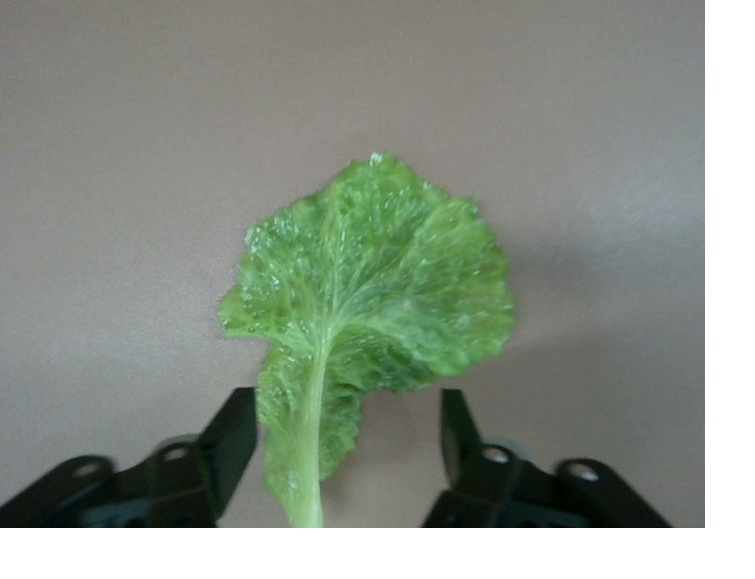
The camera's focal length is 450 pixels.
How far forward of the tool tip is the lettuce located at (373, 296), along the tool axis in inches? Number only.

1.6

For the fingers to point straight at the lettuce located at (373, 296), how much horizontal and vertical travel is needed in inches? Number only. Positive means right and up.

[0.4, 1.6]

